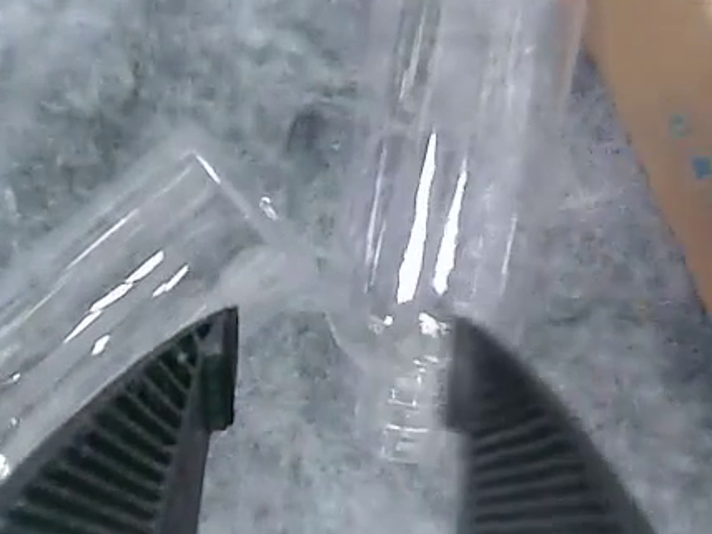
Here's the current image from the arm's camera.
pixel (393, 138) distance from lens (cm): 18
greater camera distance (pixel (561, 55), pixel (662, 0)): pixel (561, 55)
camera-to-pixel (613, 529) distance (cm): 9
sensor-to-pixel (10, 232) distance (cm): 18
depth at pixel (666, 433) (cm): 19
